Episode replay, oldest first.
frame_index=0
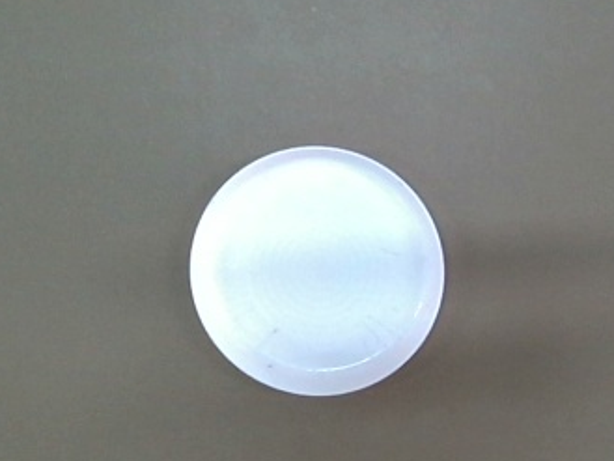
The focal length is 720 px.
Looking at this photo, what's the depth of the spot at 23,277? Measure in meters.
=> 0.572
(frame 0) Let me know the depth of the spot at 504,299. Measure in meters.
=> 0.532
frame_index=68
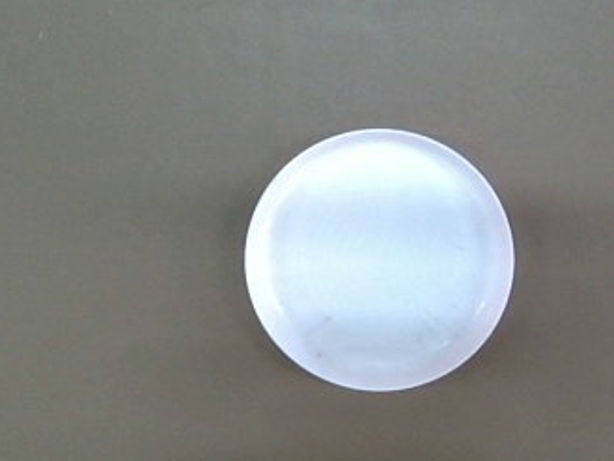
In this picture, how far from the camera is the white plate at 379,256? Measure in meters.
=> 0.505
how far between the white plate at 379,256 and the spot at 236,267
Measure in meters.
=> 0.103
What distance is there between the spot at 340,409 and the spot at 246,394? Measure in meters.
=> 0.070
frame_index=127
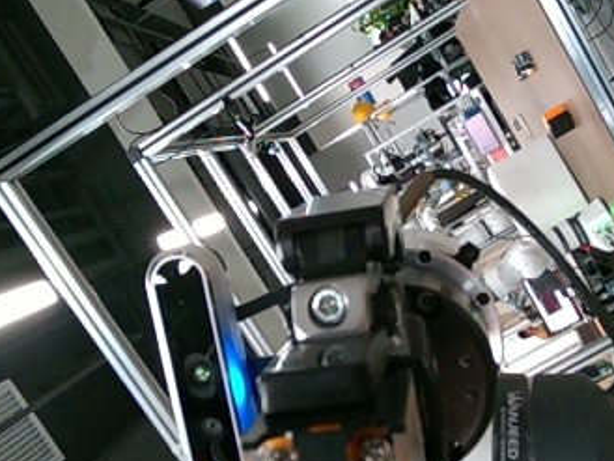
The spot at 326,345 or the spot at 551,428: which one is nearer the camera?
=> spot at 326,345
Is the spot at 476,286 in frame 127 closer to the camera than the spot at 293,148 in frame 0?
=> yes
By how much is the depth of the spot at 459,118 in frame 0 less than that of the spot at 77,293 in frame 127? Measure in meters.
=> 0.938
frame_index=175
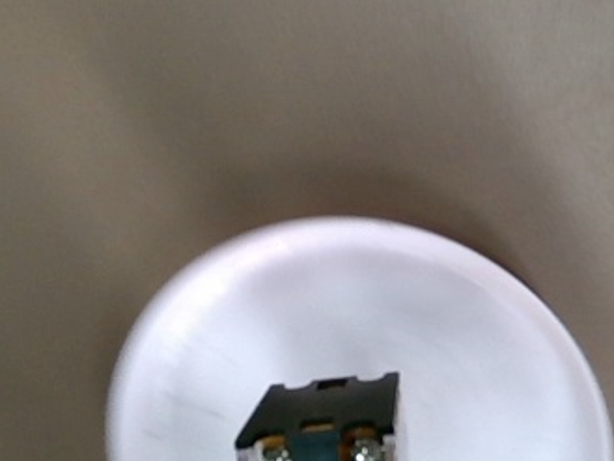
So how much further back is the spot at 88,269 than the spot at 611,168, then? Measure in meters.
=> 0.051
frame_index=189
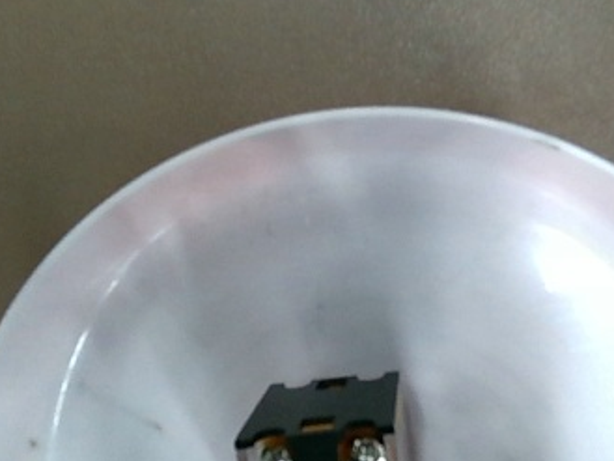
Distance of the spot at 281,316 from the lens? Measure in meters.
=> 0.158
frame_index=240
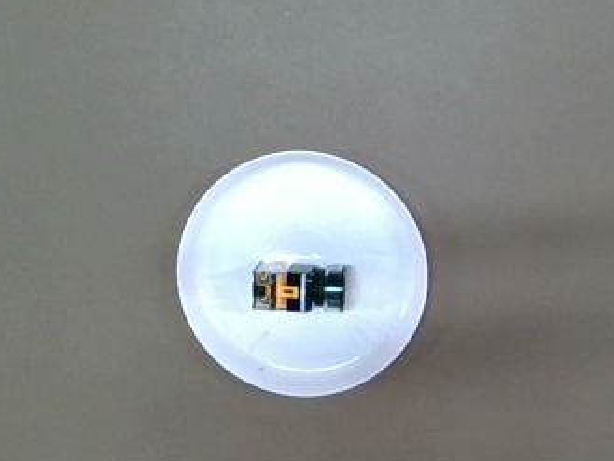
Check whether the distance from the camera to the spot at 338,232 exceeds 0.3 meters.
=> yes
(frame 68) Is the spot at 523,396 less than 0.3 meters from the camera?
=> no
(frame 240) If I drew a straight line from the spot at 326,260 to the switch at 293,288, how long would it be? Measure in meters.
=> 0.037
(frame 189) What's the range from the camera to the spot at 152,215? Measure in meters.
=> 0.151
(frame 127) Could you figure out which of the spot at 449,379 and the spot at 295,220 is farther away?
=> spot at 449,379
